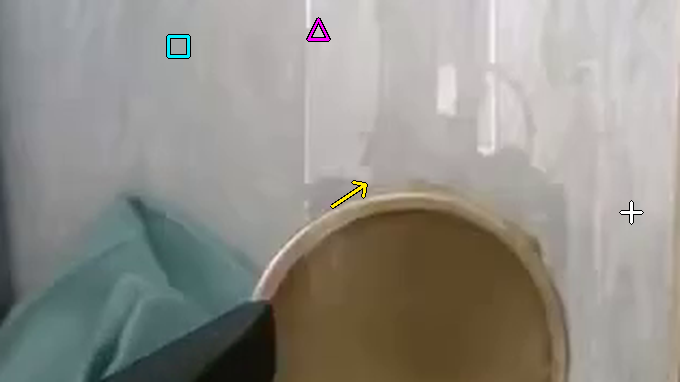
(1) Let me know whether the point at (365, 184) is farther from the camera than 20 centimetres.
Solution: Yes
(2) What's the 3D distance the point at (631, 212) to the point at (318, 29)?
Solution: 12.4 centimetres
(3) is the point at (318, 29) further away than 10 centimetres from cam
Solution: Yes
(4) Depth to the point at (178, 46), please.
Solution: 24.0 centimetres
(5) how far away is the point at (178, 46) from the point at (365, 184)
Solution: 7.7 centimetres
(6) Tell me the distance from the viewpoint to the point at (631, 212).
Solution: 23.4 centimetres
